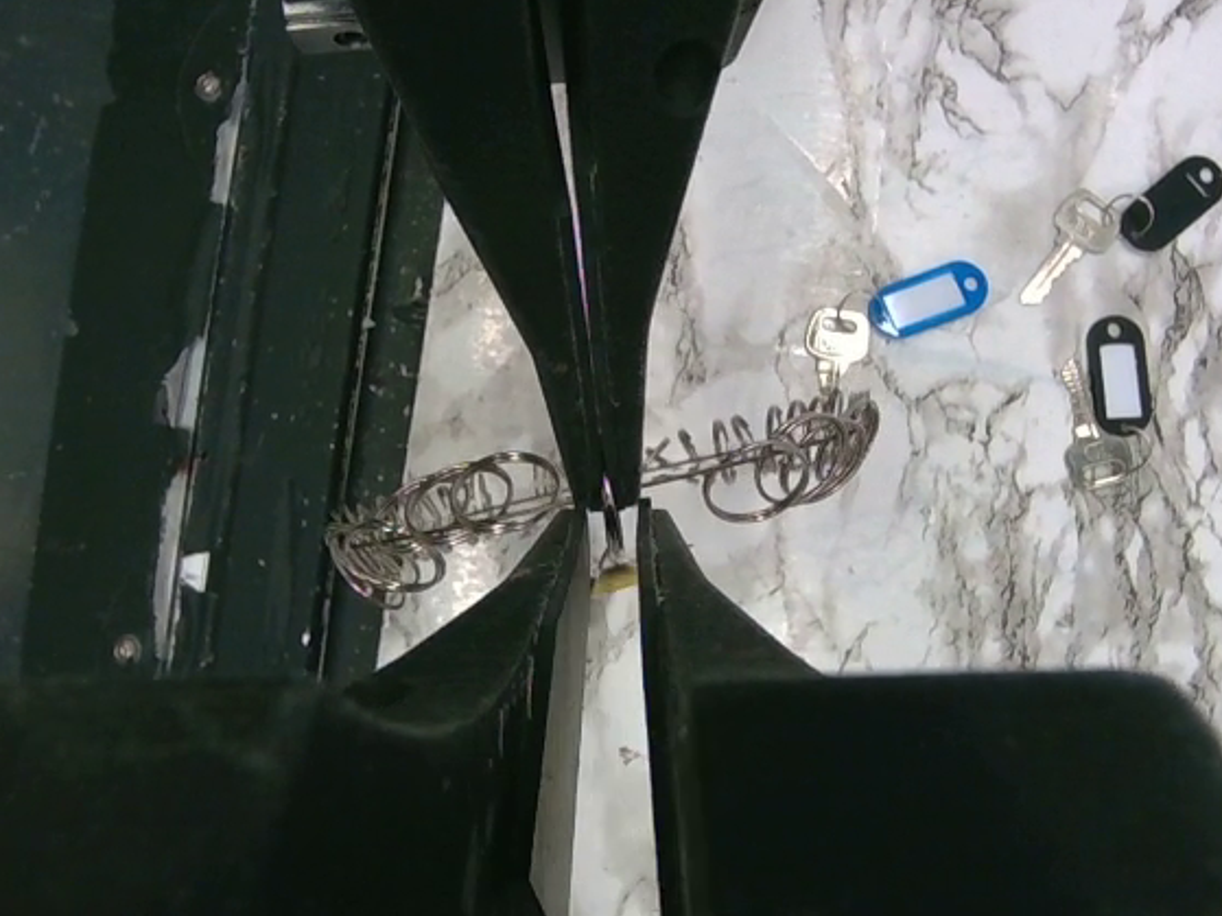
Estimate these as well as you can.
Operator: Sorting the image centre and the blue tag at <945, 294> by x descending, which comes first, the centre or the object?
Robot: the object
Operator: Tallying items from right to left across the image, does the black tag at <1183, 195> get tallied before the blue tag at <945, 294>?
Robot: yes
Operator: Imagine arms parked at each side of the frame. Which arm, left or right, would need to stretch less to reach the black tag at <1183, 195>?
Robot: right
